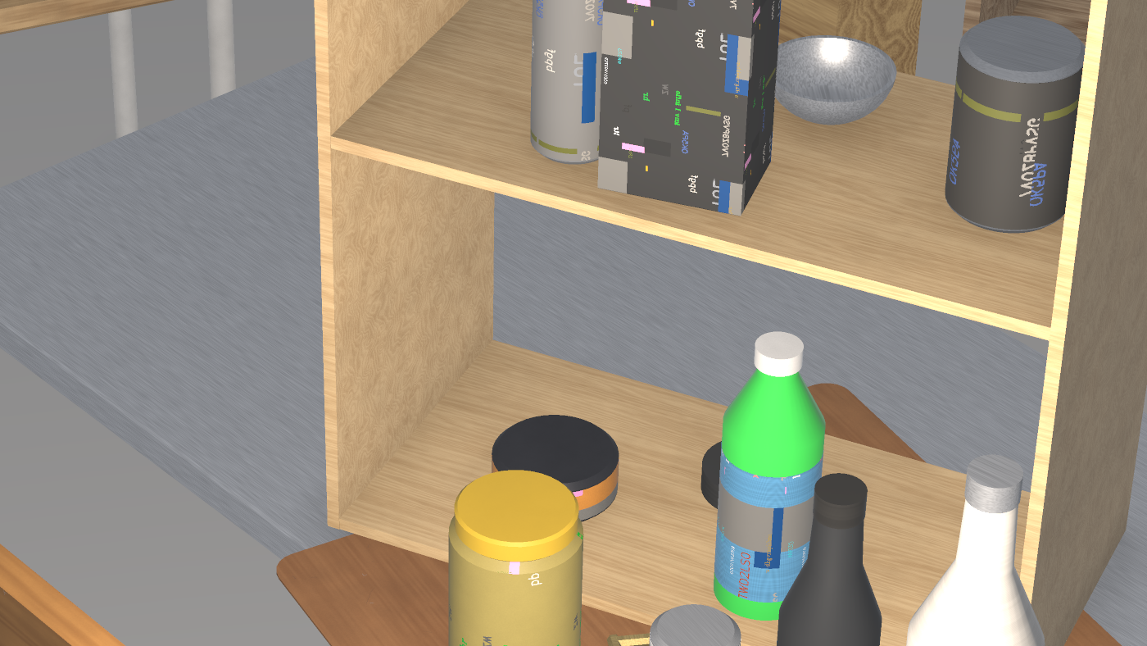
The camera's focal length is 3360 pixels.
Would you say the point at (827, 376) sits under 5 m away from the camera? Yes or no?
Yes.
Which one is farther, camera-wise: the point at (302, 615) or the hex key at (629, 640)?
The point at (302, 615).
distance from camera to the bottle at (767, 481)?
2.09 m.
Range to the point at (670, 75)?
1.96 m.
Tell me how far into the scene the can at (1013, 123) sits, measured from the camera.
1.94 m.
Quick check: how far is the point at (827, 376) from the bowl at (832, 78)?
0.34 m.
